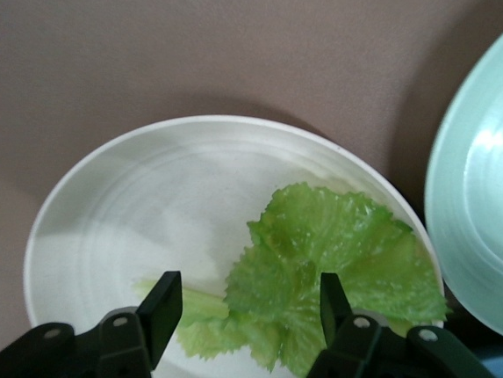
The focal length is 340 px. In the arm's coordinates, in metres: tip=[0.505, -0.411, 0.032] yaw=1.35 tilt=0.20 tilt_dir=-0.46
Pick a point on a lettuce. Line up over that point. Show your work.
Lettuce: at (330, 256)
Where the gripper would land: (252, 283)
Gap right in the image ≈ 0.039 m
Gap up in the image ≈ 0.016 m
Image right, in the arm's axes = (cos(yaw), sin(yaw)) = (cos(1.35), sin(1.35)) = (0.219, 0.976)
Image up, in the arm's axes = (-sin(yaw), cos(yaw)) = (-0.976, 0.219)
Move = gap right × image right + gap up × image up = 0.039 × (0.219, 0.976) + 0.016 × (-0.976, 0.219) = (-0.007, 0.042) m
Goal = tip + move = (0.505, -0.411) + (-0.007, 0.042) = (0.498, -0.369) m
Length of the move = √((-0.007)² + 0.042²) = 0.043 m
Lined up before the move (within 0.02 m)? 0.043 ≥ 0.02, so no
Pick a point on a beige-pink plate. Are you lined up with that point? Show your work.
Beige-pink plate: at (147, 194)
Where the gripper would land: (252, 283)
Gap right in the image ≈ -0.057 m
Gap up in the image ≈ 0.044 m
Image right, in the arm's axes = (cos(yaw), sin(yaw)) = (cos(1.35), sin(1.35)) = (0.219, 0.976)
Image up, in the arm's axes = (-sin(yaw), cos(yaw)) = (-0.976, 0.219)
Move = gap right × image right + gap up × image up = -0.057 × (0.219, 0.976) + 0.044 × (-0.976, 0.219) = (-0.055, -0.046) m
Goal = tip + move = (0.505, -0.411) + (-0.055, -0.046) = (0.450, -0.457) m
Length of the move = √((-0.055)² + (-0.046)²) = 0.072 m
Lined up (within 0.02 m)? 0.072 ≥ 0.02, so no
